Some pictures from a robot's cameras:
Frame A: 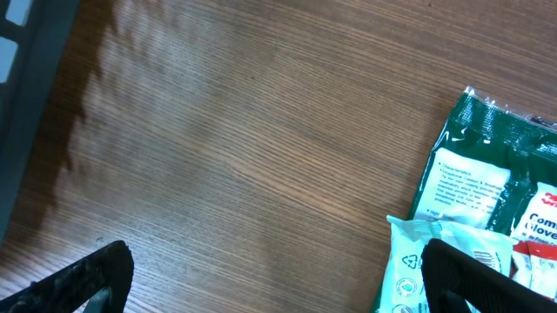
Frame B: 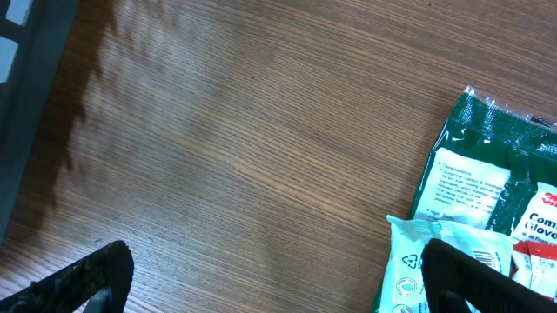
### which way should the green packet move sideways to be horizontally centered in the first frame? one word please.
left

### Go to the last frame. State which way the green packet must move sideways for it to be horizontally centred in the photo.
left

